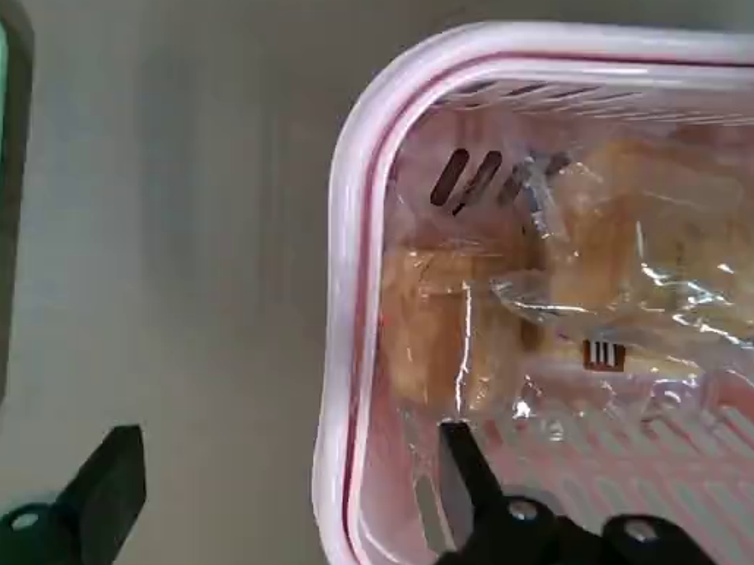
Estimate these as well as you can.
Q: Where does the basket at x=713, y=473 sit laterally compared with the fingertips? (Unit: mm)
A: right 192 mm
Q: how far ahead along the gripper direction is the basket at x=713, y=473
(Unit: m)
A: 0.105 m
